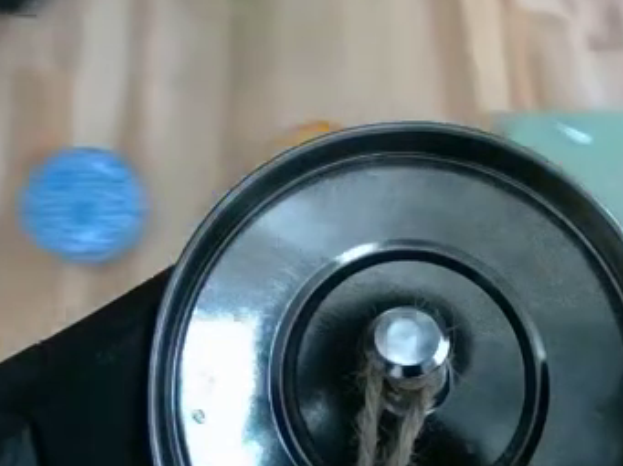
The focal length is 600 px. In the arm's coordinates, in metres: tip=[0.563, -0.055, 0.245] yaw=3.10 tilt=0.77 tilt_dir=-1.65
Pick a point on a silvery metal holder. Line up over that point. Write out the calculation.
Silvery metal holder: at (410, 348)
Where the gripper would land: (413, 296)
Offset right in the picture ≈ -0.003 m
Offset up in the picture ≈ -0.013 m
Picture right, in the arm's axes = (cos(yaw), sin(yaw)) = (cos(3.10), sin(3.10)) = (-0.999, 0.042)
Picture up, in the arm's axes = (-sin(yaw), cos(yaw)) = (-0.042, -0.999)
Move = offset right × picture right + offset up × picture up = -0.003 × (-0.999, 0.042) + (-0.013) × (-0.042, -0.999) = (0.004, 0.013) m
New position = tip + move = (0.563, -0.055) + (0.004, 0.013) = (0.567, -0.042) m
Length of the move = √(0.004² + 0.013²) = 0.014 m
Lined up already (within 0.02 m)? 0.014 < 0.02, so yes
